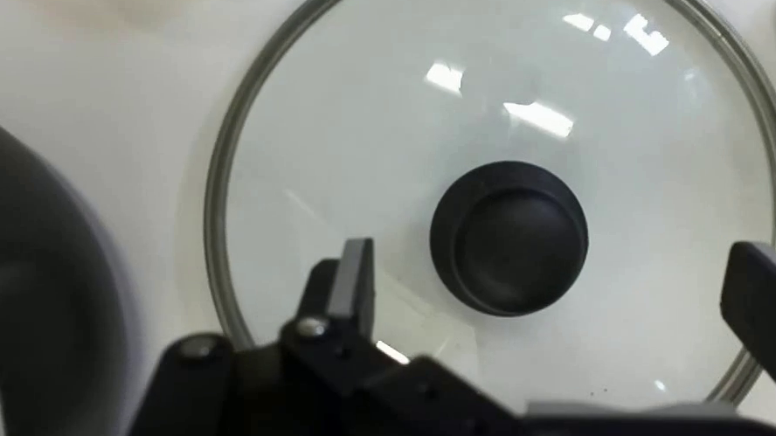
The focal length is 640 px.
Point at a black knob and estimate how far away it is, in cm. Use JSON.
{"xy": [509, 231], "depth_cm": 23.8}
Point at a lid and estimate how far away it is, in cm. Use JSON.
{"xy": [505, 114], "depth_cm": 28.1}
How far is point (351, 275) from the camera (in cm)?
13.4
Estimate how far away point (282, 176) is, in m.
0.283
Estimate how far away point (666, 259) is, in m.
0.286
